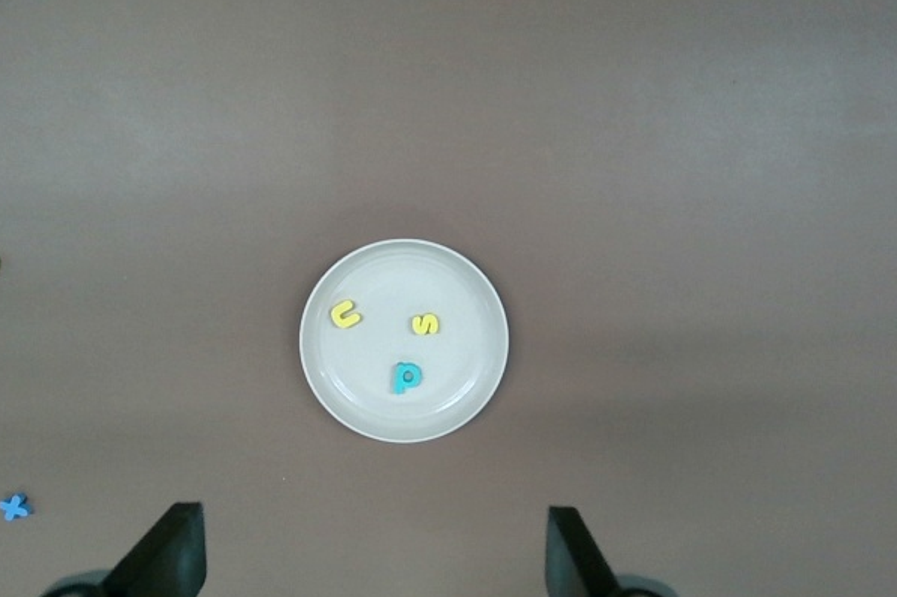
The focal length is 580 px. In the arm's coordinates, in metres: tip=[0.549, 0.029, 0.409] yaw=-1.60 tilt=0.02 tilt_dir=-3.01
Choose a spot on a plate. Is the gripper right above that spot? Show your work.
Plate: at (404, 336)
Where the gripper would land: (402, 312)
Offset right in the picture ≈ 0.002 m
Offset up in the picture ≈ -0.023 m
Picture right, in the arm's axes = (cos(yaw), sin(yaw)) = (cos(-1.60), sin(-1.60)) = (-0.029, -1.000)
Picture up, in the arm's axes = (-sin(yaw), cos(yaw)) = (1.000, -0.029)
Move = offset right × picture right + offset up × picture up = 0.002 × (-0.029, -1.000) + (-0.023) × (1.000, -0.029) = (-0.023, -0.001) m
New position = tip + move = (0.549, 0.029) + (-0.023, -0.001) = (0.526, 0.028) m
Distance to move = √((-0.023)² + (-0.001)²) = 0.023 m
Lined up (within 0.02 m)? 0.023 ≥ 0.02, so no
